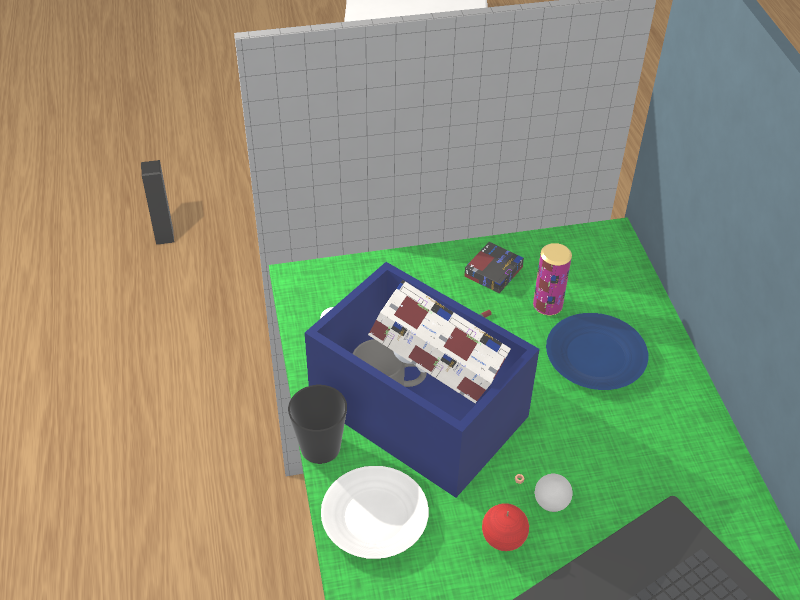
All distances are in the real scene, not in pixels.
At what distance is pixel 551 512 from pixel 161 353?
5.242 feet

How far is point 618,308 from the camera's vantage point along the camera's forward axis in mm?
1923

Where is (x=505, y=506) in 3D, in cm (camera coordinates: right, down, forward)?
(15.4, 30.2, 156.6)

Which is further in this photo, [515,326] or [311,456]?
[515,326]

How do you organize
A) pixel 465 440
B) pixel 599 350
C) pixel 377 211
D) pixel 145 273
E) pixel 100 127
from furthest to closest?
pixel 100 127 > pixel 145 273 > pixel 377 211 > pixel 599 350 > pixel 465 440

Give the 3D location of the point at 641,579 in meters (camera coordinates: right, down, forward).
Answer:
(0.347, 0.402, 1.541)

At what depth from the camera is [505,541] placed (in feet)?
5.064

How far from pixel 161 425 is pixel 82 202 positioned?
944 millimetres

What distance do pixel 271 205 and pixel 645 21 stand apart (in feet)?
2.489

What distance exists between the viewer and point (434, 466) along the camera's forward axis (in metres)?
1.631

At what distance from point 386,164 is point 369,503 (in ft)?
2.235

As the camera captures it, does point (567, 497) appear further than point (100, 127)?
No

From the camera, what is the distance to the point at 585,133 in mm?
2058

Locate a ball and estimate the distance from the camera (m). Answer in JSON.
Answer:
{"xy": [553, 492], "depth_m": 1.593}

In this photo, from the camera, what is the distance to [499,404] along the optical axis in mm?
1600

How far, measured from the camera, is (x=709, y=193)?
1.722m

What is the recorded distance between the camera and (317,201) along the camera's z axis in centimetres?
204.5

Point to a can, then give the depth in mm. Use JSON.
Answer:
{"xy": [552, 278], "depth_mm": 1837}

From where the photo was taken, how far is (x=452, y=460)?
5.204 ft
